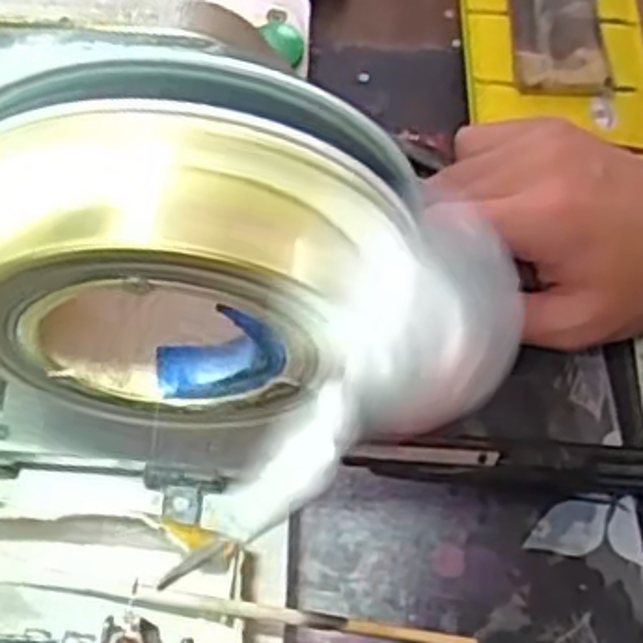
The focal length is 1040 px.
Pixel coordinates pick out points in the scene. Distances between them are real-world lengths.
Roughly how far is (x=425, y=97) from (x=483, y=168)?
77 mm

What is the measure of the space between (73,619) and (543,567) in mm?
170

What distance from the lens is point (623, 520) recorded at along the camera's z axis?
398 millimetres

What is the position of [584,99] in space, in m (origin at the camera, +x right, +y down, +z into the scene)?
(0.115, -0.098, 0.472)

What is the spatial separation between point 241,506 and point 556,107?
0.754 ft

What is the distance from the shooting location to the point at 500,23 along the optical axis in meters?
0.486

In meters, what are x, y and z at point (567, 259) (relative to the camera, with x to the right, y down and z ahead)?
(0.090, -0.023, 0.395)

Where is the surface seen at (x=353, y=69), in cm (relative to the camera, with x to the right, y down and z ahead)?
(1.4, -11.7, 49.0)

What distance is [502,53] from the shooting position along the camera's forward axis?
0.475m

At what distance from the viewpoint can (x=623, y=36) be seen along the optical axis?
1.614 feet

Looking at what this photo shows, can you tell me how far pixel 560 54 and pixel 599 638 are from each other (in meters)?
0.252

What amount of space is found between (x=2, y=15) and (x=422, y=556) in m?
0.249

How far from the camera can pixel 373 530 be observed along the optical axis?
387 mm

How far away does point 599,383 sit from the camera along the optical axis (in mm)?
423

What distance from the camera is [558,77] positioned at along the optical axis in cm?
47.2

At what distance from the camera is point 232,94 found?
21.9cm

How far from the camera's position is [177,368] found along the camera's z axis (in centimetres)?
27.5
